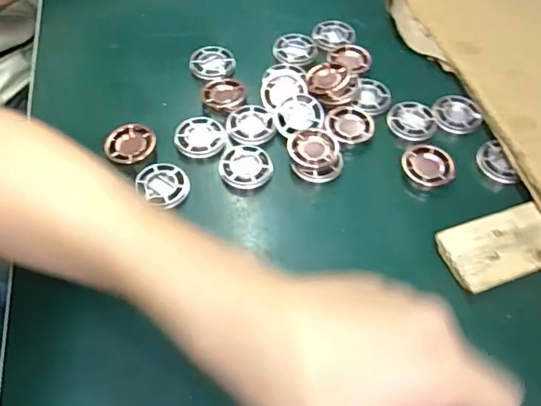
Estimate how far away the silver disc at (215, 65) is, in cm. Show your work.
Edges: (188, 63), (236, 63)
Physical size: about 4.3 cm
Size in the image = 236 - 188 = 48 px
Focal length: about 500 px
Distance = focal length * physical size / size in the image = 500 * 4.3 / 48 = 44.8 cm
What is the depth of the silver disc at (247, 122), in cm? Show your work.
Edges: (225, 126), (275, 126)
Physical size: about 4.1 cm
Size in the image = 275 - 225 = 50 px
Distance = focal length * physical size / size in the image = 500 * 4.1 / 50 = 41.0 cm
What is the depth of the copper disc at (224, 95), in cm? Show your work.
Edges: (201, 95), (246, 95)
Physical size: about 3.8 cm
Size in the image = 246 - 201 = 45 px
Distance = focal length * physical size / size in the image = 500 * 3.8 / 45 = 42.2 cm
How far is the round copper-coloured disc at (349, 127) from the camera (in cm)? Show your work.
Edges: (324, 125), (374, 125)
Physical size: about 4.1 cm
Size in the image = 374 - 324 = 50 px
Distance = focal length * physical size / size in the image = 500 * 4.1 / 50 = 41.0 cm
